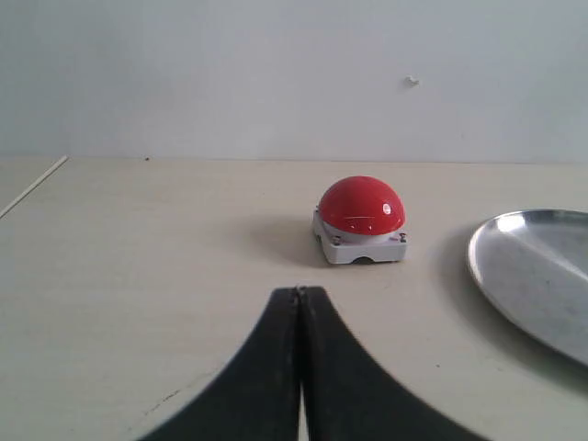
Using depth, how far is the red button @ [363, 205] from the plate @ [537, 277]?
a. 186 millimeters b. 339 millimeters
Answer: a. 186 millimeters
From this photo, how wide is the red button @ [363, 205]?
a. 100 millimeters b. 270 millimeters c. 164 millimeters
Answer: a. 100 millimeters
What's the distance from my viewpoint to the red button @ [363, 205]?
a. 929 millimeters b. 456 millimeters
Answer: b. 456 millimeters
